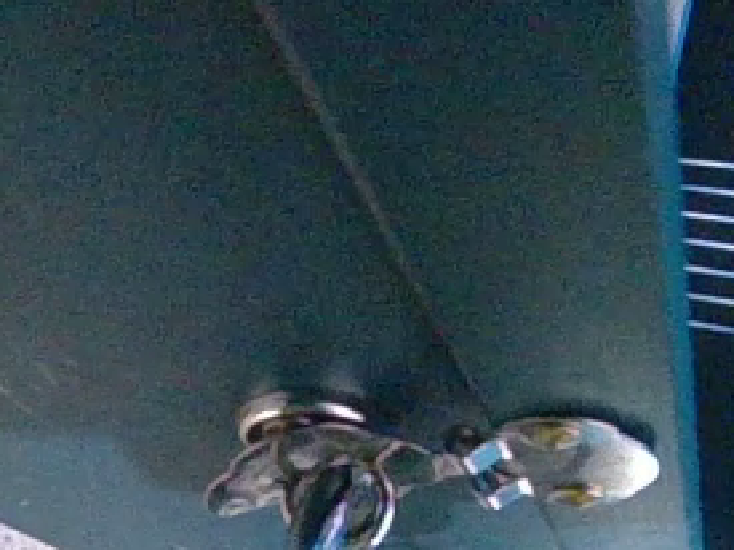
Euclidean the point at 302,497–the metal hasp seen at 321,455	0.004m.
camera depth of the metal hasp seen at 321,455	0.087m.
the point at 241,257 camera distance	0.071m.
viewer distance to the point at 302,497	0.084m.
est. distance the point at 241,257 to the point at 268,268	0.002m.
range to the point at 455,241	0.065m.
